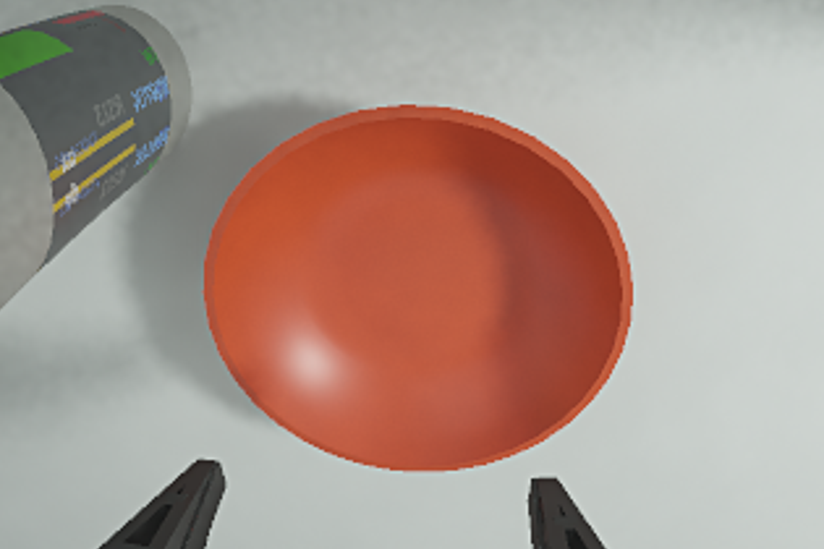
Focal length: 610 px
### Could you work out how far sideways the hand has to go to line up with the bowl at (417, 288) in mm? A rough figure will do.
Right 5 mm.

### What forward distance along the tool axis separates the fingertips from the bowl?
a: 78 mm
b: 42 mm
a

### How far are you from the point at (704, 482)? Measure from the fingertips.
a: 181 mm
b: 84 mm
c: 123 mm
a

### Fingertips to the point at (595, 254): how far?
a: 54 mm
b: 84 mm
b

